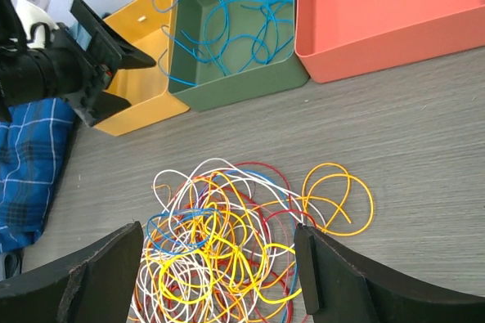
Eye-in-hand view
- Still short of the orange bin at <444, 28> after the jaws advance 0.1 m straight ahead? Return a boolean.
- True
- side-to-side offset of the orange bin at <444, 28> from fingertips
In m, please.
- Right by 0.195 m.
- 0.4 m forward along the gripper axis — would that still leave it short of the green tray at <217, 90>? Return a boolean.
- False
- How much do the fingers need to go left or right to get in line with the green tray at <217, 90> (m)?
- Left by 0.008 m.
